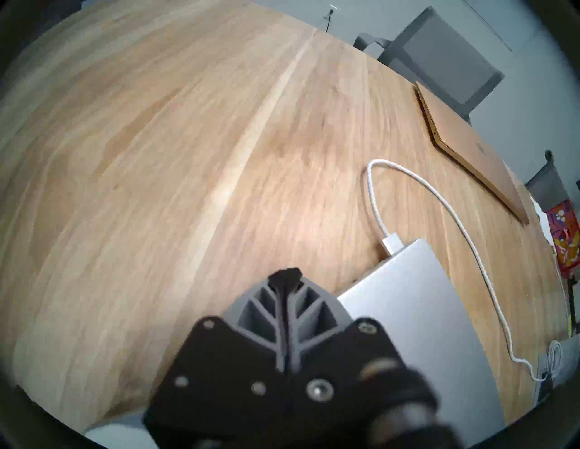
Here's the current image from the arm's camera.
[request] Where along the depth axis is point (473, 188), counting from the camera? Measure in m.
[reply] roughly 0.29 m
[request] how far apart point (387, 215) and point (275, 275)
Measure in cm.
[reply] roughly 12 cm
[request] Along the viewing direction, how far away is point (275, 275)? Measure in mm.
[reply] roughly 109 mm
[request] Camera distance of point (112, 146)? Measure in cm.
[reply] roughly 11 cm
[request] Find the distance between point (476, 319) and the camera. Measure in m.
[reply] roughly 0.17 m
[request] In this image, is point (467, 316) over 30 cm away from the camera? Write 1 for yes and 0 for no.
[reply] 0
